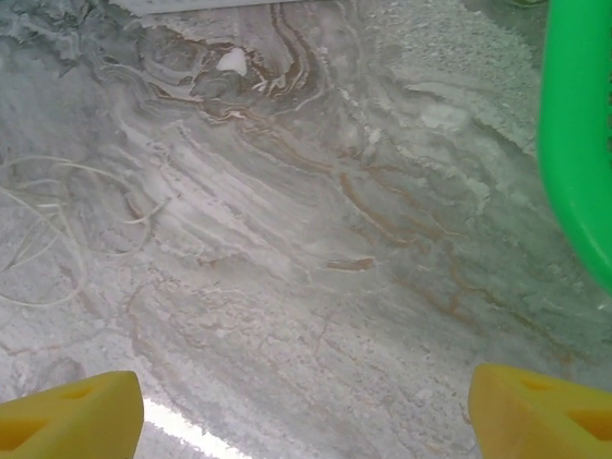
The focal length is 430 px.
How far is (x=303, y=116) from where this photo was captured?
0.245m

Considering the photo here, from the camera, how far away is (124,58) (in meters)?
0.288

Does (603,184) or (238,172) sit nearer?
(603,184)

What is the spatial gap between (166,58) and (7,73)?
136 millimetres

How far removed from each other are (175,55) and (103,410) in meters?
0.254

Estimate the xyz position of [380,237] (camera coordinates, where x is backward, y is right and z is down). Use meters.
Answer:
(-0.219, 0.038, 0.004)

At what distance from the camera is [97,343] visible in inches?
9.60

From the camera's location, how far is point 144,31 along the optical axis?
28.9cm

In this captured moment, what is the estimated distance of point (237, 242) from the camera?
0.778 ft

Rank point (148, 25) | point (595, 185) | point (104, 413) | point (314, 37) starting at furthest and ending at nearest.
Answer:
point (148, 25) > point (314, 37) > point (595, 185) > point (104, 413)

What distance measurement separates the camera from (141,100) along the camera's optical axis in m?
0.276

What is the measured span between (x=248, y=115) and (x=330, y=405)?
6.59 inches

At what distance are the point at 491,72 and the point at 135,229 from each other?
21.9 cm

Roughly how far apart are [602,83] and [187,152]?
21.0 cm

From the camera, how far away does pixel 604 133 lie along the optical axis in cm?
11.6

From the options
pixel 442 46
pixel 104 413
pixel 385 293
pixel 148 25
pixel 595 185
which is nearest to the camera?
pixel 104 413

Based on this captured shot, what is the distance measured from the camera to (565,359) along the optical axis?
0.187 m

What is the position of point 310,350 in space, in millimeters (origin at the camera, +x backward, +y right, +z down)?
(-215, 2, 61)

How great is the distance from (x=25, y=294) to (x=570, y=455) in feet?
0.968

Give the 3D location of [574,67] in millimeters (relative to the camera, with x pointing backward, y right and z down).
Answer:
(-117, 74, -45)

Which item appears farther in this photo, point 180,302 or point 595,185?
point 180,302

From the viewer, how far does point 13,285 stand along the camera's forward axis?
0.268m

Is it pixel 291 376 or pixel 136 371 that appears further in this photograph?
pixel 136 371
